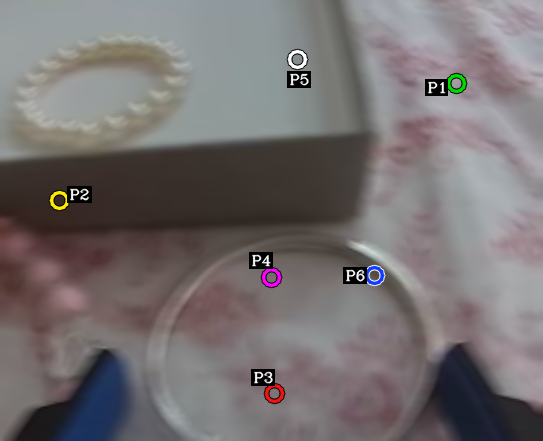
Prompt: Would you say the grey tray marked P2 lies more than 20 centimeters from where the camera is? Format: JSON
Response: {"answer": false}

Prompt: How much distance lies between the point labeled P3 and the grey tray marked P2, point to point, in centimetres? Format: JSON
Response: {"answer_cm": 7.8}

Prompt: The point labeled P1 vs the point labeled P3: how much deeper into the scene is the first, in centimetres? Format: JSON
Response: {"answer_cm": 7.1}

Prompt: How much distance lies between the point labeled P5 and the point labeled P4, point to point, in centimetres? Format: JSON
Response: {"answer_cm": 10.1}

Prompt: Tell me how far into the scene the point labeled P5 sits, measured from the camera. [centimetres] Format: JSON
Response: {"answer_cm": 19.6}

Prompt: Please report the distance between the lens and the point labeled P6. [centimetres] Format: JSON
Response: {"answer_cm": 13.5}

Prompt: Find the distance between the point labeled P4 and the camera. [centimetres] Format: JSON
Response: {"answer_cm": 13.6}

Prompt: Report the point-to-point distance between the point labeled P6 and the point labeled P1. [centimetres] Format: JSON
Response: {"answer_cm": 9.9}

